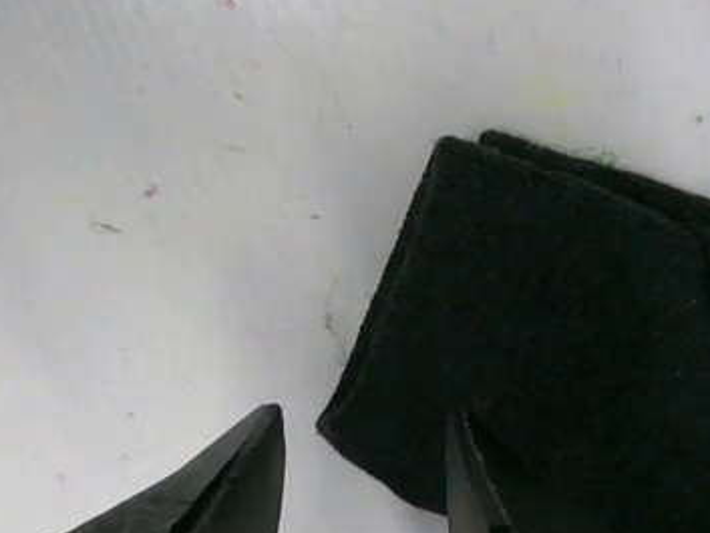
- Can you measure the point at (493, 248) to the point at (411, 517)?
(a) 118 mm (b) 188 mm (c) 75 mm (d) 47 mm
- (c) 75 mm
- Guess how far the point at (493, 248) is from the lens.
(a) 160 mm (b) 75 mm
- (a) 160 mm
- What distance separates the point at (455, 499) from the point at (21, 246)?
(a) 118 mm (b) 224 mm
- (a) 118 mm
- Is the point at (21, 246) less than 80 mm away from where the picture was taken?
(a) Yes (b) No
- (b) No
